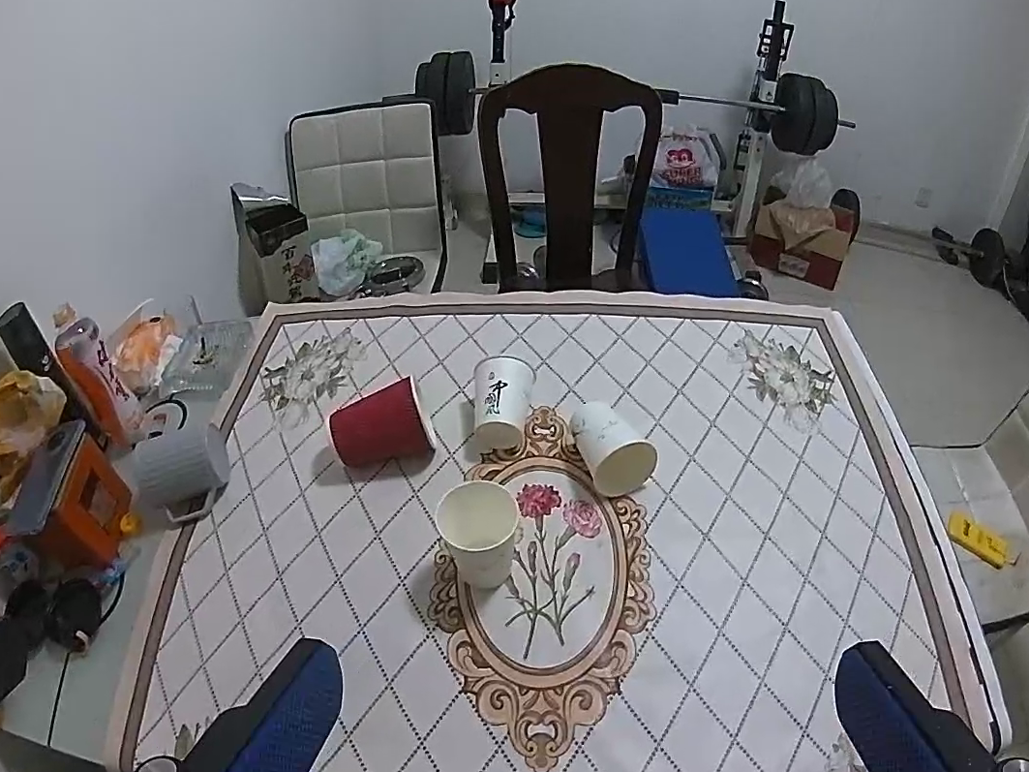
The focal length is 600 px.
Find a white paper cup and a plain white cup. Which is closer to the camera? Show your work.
White paper cup: at (620, 460), depth ≈ 60.0 cm
Plain white cup: at (475, 517), depth ≈ 52.5 cm
Compare the depths: 52.5 < 60.0
Closer to the camera: plain white cup
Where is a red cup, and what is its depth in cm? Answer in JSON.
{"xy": [384, 425], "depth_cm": 60.2}
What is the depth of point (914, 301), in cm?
226.6
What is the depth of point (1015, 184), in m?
2.185
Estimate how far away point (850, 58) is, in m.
1.882
